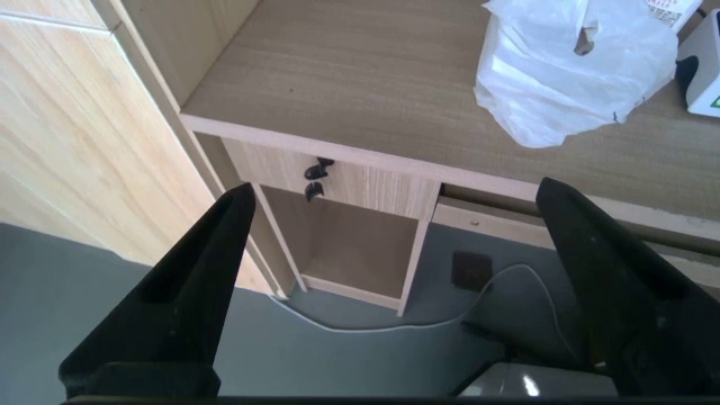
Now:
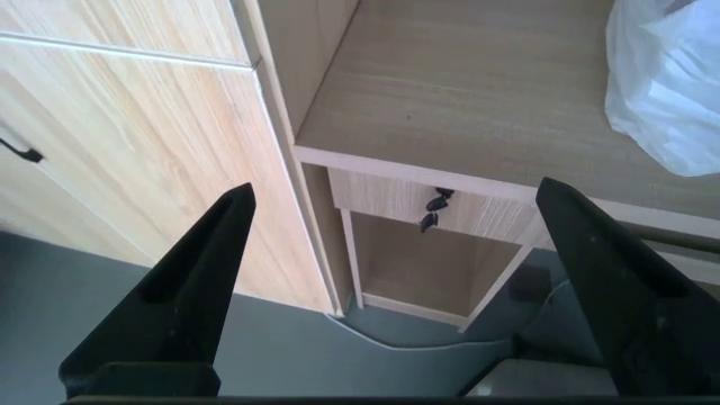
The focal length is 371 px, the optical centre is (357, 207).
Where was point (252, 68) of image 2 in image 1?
[110, 31]
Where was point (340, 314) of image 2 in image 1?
[282, 296]
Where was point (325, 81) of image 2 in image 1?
[221, 56]
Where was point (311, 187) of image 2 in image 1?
[214, 158]
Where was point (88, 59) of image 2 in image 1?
out of view
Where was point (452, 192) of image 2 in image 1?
[333, 162]
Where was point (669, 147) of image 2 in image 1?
[514, 119]
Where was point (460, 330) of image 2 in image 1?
[398, 313]
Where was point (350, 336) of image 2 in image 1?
[292, 318]
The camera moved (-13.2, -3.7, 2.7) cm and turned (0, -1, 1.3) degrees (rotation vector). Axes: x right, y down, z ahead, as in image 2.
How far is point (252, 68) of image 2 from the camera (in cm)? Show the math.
In image 1: (110, 31)
Lens distortion: small
Without the rotation = (110, 31) rotated by (0, 1, -1.3) degrees = (115, 39)
Parallax in x = 115 - 252 = -137 px
Pixels from centre = 115 - 357 = -242 px
Depth = (focal length * move right - pixels from centre * move ahead) / parallax = (371 * (-13.2) - (-242) * 2.7) / (-137) = (-4897.2 - (-653.4)) / (-137) = -4243.8 / (-137) = 31.0 cm
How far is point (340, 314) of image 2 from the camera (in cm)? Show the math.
In image 1: (282, 296)
Lens distortion: small
Without the rotation = (282, 296) rotated by (0, 1, -1.3) degrees = (291, 297)
Parallax in x = 291 - 340 = -49 px
Pixels from centre = 291 - 357 = -66 px
Depth = (focal length * move right - pixels from centre * move ahead) / parallax = (371 * (-13.2) - (-66) * 2.7) / (-49) = (-4897.2 - (-178.2)) / (-49) = -4719 / (-49) = 96.3 cm
